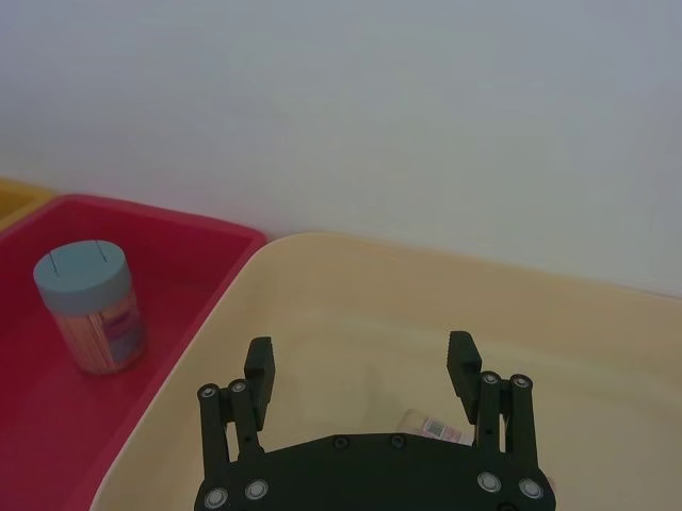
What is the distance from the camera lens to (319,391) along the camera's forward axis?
29.1cm

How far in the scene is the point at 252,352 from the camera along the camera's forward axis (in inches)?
6.43

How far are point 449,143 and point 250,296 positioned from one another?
16.5 cm

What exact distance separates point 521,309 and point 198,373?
0.758 feet

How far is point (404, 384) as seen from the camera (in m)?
0.302

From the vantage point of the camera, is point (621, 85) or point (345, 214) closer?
point (621, 85)

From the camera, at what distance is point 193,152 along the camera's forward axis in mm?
317

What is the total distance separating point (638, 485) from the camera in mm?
260

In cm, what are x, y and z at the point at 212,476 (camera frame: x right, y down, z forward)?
(-3.3, 5.6, 10.4)

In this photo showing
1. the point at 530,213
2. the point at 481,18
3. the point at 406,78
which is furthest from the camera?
the point at 530,213

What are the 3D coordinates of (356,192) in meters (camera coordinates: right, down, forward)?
(0.010, -0.046, 0.305)

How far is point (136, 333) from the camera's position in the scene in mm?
286

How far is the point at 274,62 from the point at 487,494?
25.7 cm

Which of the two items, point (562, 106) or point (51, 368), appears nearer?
point (562, 106)

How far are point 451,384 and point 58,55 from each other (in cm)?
36.7

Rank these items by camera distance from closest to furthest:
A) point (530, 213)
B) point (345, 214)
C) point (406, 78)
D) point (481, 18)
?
point (481, 18)
point (406, 78)
point (530, 213)
point (345, 214)

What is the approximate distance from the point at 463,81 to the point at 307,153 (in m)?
0.113

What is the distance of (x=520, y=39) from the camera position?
0.224m

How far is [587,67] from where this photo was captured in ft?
0.733

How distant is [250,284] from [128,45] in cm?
18.2

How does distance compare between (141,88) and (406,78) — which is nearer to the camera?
(406,78)

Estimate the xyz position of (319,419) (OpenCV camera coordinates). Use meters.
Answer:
(-0.016, 0.109, 0.276)

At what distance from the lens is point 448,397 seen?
0.298 meters
